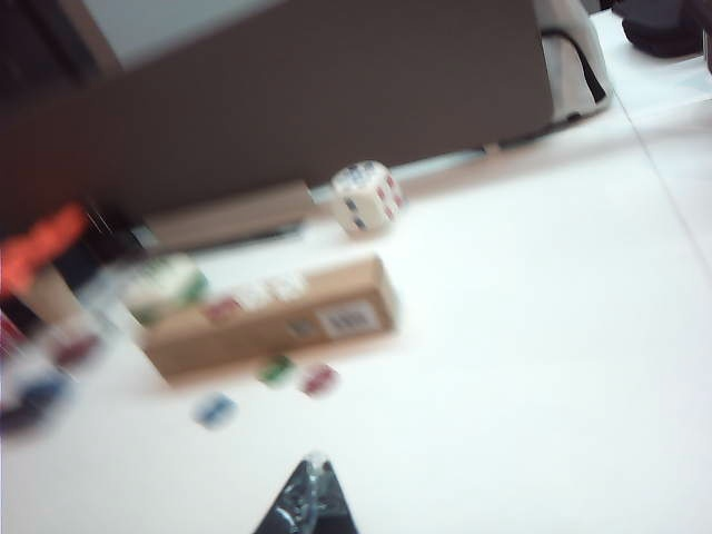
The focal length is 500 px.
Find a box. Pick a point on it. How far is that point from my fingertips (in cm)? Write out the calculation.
Where the fingertips would meet: at (315, 462), depth ≈ 9.6 cm
Box: at (280, 316), depth ≈ 54.4 cm
Ahead = object depth − fingertip depth = 54.4 − 9.6 = 44.8 cm
Right of the fingertips ≈ -7.9 cm
Down from the fingertips ≈ 1.8 cm
Distance = √(ahead² + right² + down²) = √(44.8² + (-7.9)² + 1.8²) = 45.5 cm
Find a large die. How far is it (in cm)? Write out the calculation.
Position in the image: (367, 203)
Edge pixels: (332, 204), (400, 187)
Size in the image = √((400 − 332)² + (204 − 187)²) = 70 px
Real size ≈ 10.7 cm
Depth = focal length × real size ÷ size in the image = 500 × 10.7 ÷ 70 = 76.4 cm
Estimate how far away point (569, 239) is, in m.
0.570
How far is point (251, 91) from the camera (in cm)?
83.5
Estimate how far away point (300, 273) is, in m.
0.739
